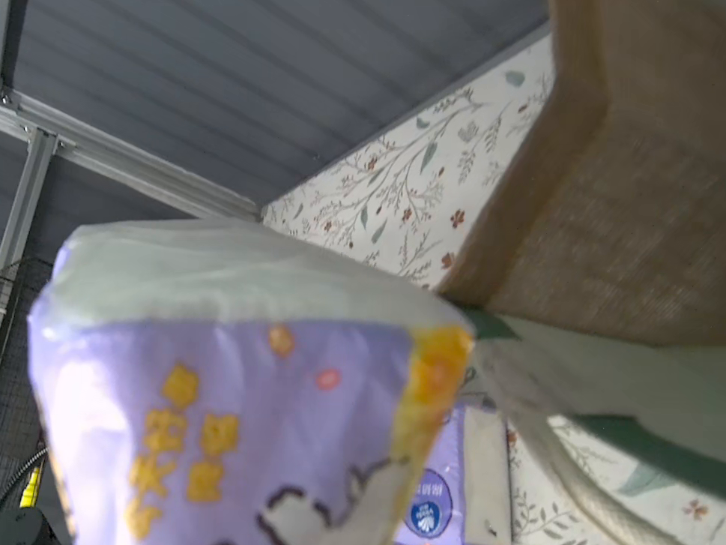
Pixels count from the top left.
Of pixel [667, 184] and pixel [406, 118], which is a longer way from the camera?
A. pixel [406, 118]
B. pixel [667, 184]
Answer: A. pixel [406, 118]
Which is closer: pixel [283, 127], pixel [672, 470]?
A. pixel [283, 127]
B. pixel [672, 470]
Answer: B. pixel [672, 470]
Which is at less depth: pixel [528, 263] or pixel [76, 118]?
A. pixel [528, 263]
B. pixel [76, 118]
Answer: A. pixel [528, 263]
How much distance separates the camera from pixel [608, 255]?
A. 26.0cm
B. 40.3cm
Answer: A. 26.0cm
